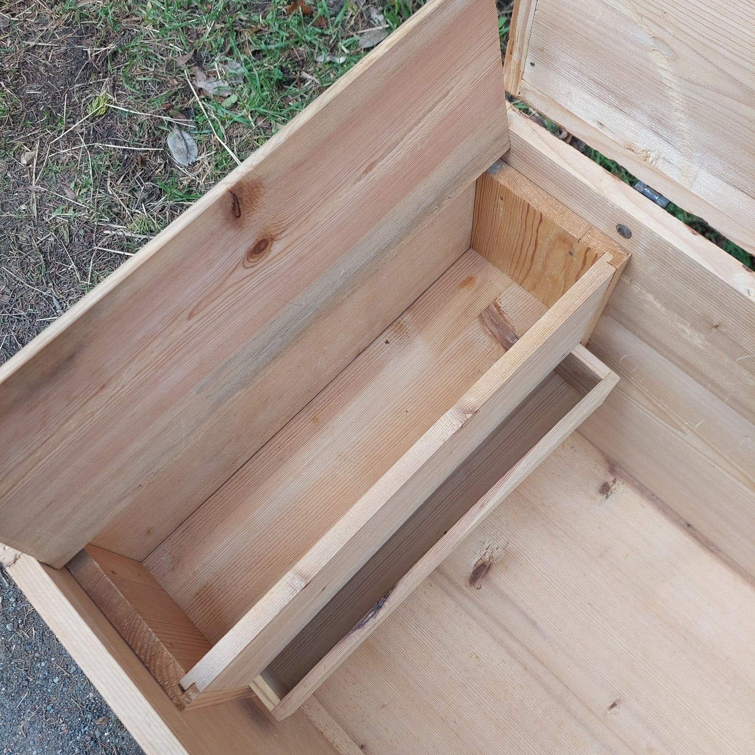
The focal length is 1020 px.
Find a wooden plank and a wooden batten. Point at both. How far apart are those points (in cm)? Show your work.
Wooden plank: pixel (402, 490), depth ≈ 72.2 cm
Wooden batten: pixel (436, 527), depth ≈ 87.7 cm
Difference across the image ≈ 5.9 cm
Depth difference = 87.7 - 72.2 = 15.5 cm
Distance = sqrt(difference across the image^2 + depth difference^2) = sqrt(5.9^2 + 15.5^2) = 16.6 cm
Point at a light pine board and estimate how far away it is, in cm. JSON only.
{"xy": [344, 485], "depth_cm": 84.3}
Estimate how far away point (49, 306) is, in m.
1.130
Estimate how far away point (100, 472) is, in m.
0.695
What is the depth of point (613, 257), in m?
0.769
